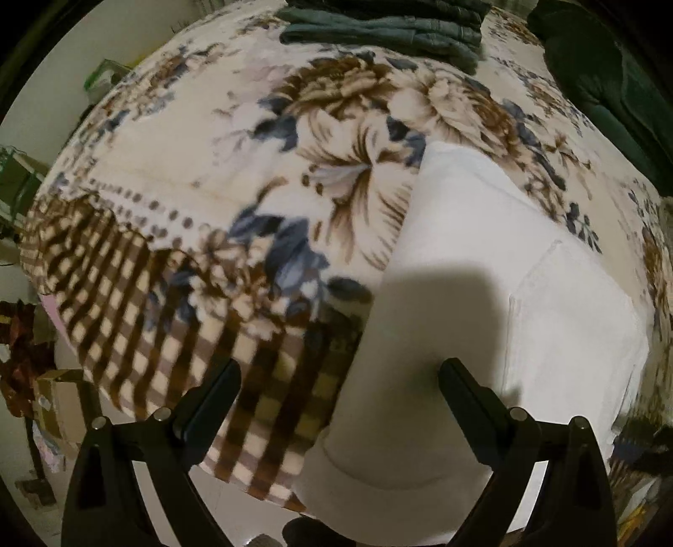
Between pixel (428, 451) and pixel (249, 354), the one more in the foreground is pixel (428, 451).
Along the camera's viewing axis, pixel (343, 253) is 195 millimeters out.
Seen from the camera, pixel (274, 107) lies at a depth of 230 millimeters.
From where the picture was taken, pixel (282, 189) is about 205 millimeters away.
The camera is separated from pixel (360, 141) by 227 millimeters.
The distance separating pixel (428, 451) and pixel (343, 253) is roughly 146 millimeters.
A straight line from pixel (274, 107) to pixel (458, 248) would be 240 millimeters long.
